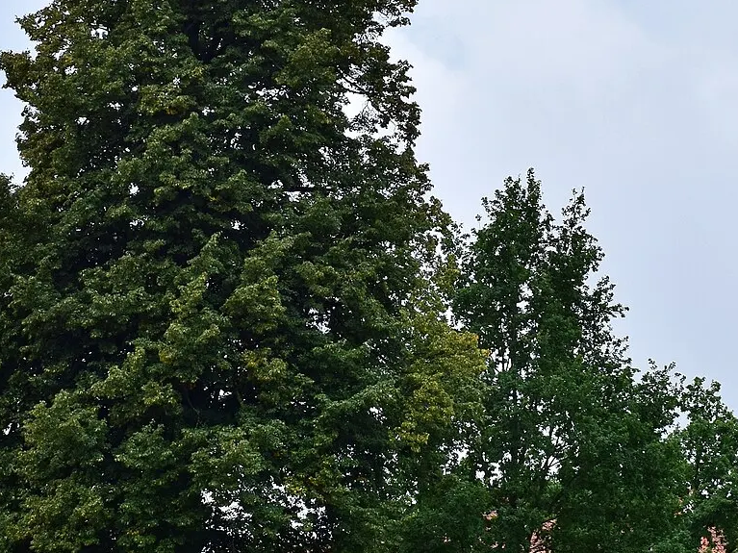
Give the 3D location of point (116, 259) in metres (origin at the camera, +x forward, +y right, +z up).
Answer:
(30.66, -5.00, 0.35)

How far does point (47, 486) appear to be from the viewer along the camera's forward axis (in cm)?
2820

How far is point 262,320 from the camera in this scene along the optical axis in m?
28.3

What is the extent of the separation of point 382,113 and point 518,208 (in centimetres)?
800

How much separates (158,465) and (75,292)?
429cm

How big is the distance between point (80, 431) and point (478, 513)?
1302 centimetres

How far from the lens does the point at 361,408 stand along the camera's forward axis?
93.3 feet

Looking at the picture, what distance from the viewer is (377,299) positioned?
3125 cm

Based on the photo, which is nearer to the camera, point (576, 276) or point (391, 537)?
point (391, 537)

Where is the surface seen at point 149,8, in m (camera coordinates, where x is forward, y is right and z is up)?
(30.55, -4.36, 5.33)

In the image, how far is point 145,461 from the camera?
27.2 metres

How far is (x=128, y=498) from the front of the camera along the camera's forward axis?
89.3 feet

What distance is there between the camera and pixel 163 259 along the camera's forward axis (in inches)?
1174

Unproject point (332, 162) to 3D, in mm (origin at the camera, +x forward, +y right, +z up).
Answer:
(32297, -767, 2387)

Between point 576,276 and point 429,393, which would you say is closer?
point 429,393

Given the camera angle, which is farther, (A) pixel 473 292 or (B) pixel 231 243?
(A) pixel 473 292

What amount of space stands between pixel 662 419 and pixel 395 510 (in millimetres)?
12982

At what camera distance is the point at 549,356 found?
3935 cm

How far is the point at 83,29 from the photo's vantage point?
104ft

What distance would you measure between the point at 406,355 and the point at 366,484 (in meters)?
2.70

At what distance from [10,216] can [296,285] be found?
19.8 ft
